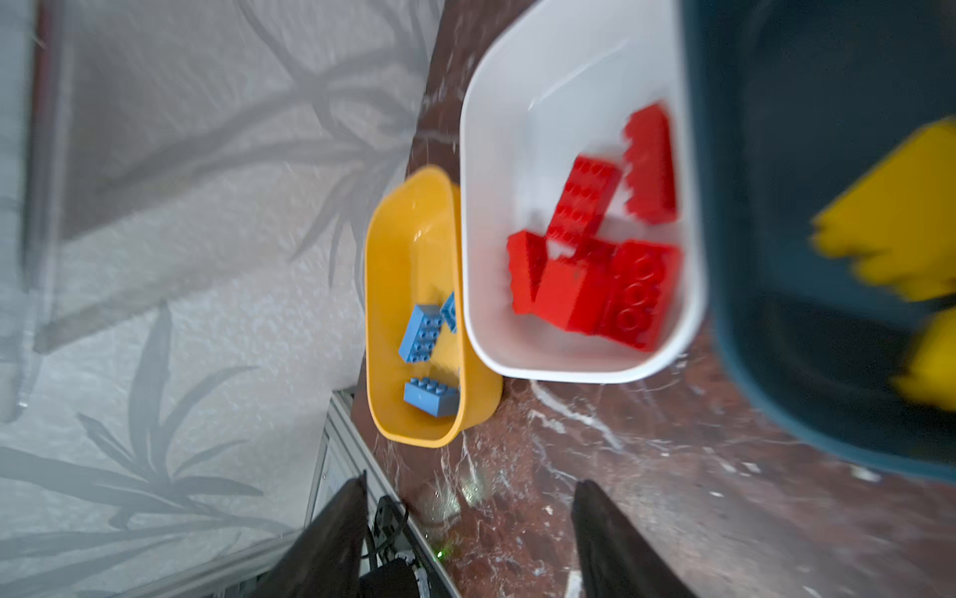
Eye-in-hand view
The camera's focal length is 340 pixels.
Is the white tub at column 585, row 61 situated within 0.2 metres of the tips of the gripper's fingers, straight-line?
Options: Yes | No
No
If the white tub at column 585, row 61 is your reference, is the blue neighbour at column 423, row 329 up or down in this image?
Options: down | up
down
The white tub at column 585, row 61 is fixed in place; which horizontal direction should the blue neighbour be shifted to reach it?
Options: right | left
right
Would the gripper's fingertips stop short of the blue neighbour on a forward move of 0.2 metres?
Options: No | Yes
Yes
